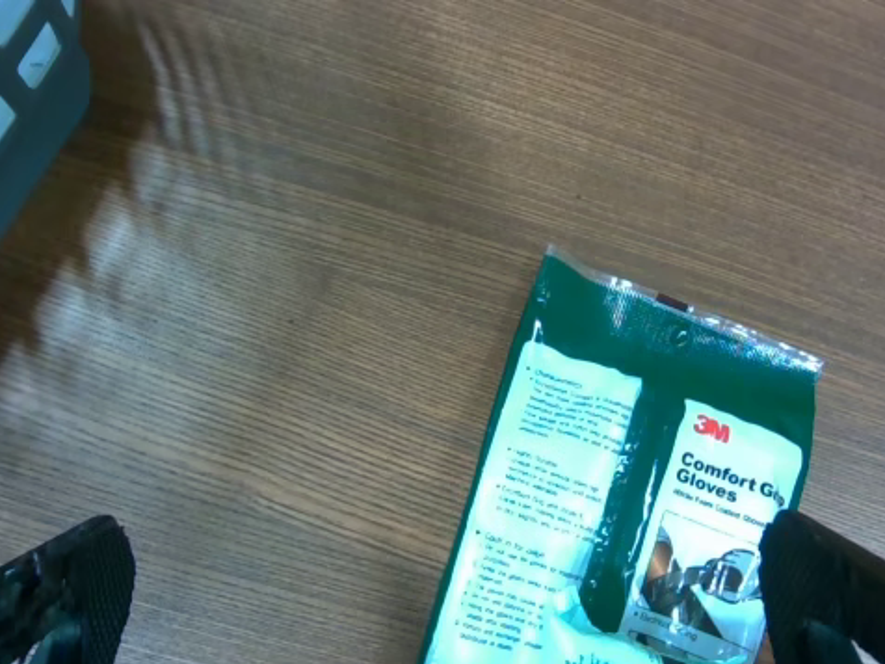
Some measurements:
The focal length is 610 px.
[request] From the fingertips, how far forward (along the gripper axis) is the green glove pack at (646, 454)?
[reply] 0.124 metres.
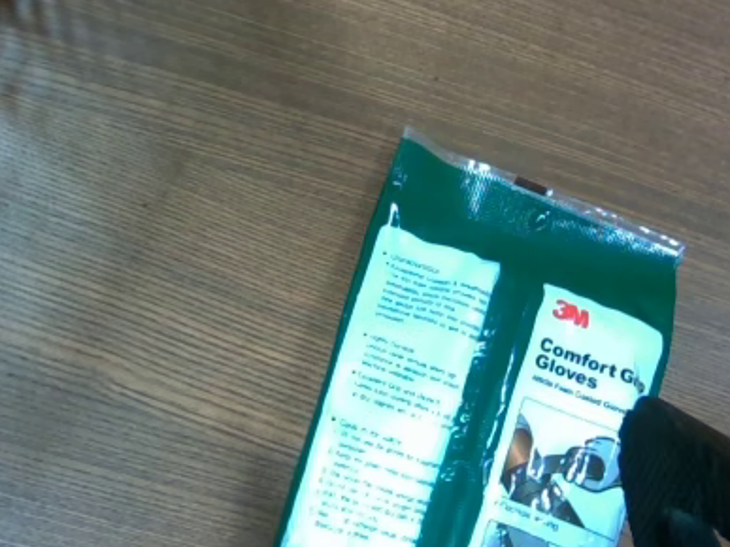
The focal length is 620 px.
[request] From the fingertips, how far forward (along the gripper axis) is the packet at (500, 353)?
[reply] 0.122 metres.
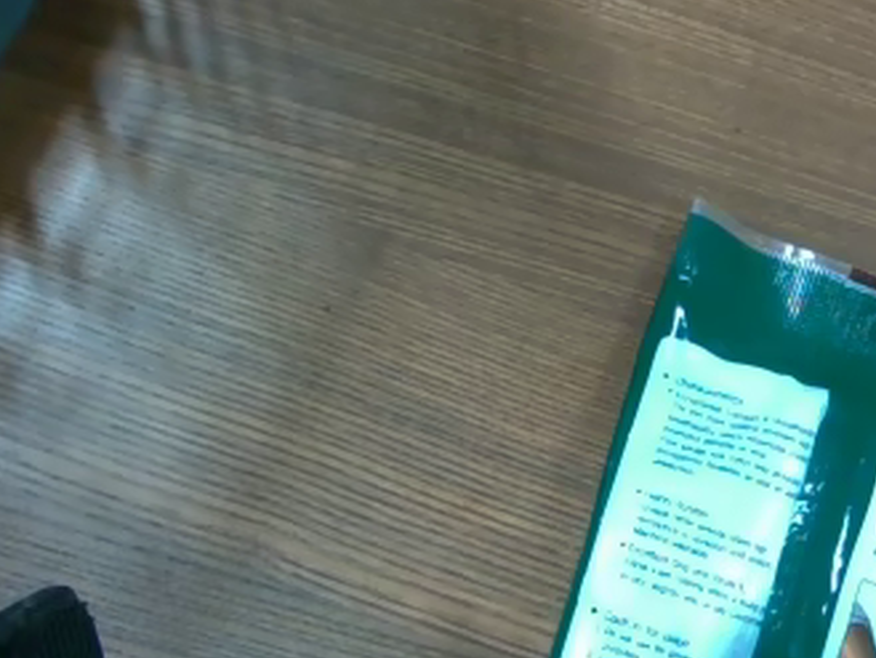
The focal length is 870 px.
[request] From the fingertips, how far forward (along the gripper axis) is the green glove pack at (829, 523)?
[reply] 0.120 metres.
